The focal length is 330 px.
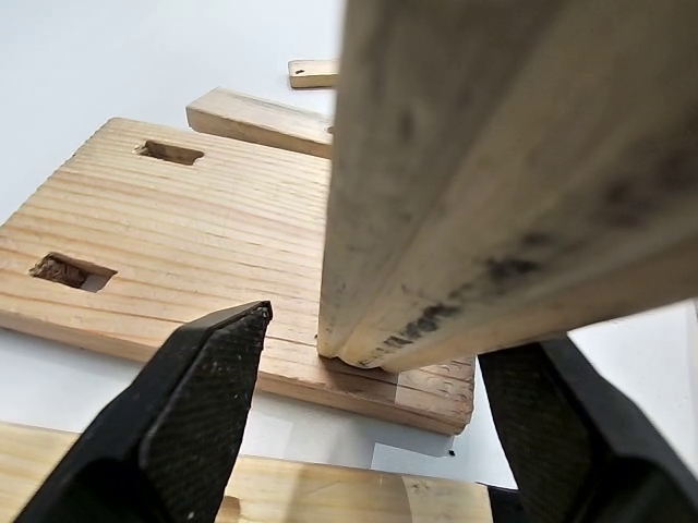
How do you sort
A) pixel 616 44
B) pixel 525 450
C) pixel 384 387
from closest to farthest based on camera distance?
pixel 616 44 < pixel 525 450 < pixel 384 387

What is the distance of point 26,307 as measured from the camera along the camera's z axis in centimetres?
12.2

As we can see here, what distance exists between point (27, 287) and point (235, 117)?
146mm

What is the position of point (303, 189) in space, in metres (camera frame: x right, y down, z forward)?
(-0.028, -0.049, 0.170)

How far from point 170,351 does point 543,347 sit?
0.07 meters

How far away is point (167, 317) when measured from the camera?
0.12 m

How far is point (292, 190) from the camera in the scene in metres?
0.17

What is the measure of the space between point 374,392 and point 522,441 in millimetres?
60

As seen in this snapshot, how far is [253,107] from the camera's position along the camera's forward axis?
0.723 ft

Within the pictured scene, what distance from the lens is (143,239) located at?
13.5 cm

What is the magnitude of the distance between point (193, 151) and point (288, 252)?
0.09 meters

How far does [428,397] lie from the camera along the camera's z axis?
0.12 metres

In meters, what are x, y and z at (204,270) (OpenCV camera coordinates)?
(-0.061, -0.005, 0.130)

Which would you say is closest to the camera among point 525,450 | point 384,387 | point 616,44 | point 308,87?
point 616,44

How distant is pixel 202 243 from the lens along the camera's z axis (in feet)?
0.45

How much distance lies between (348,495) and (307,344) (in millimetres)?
55

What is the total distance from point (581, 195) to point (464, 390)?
106mm

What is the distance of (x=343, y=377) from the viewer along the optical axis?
4.79 inches

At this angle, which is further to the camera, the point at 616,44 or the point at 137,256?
the point at 137,256

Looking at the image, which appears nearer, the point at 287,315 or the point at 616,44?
the point at 616,44

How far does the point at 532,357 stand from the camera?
0.213 ft

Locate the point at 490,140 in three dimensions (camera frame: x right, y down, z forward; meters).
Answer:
(0.014, -0.015, 0.034)

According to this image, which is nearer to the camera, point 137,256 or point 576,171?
point 576,171
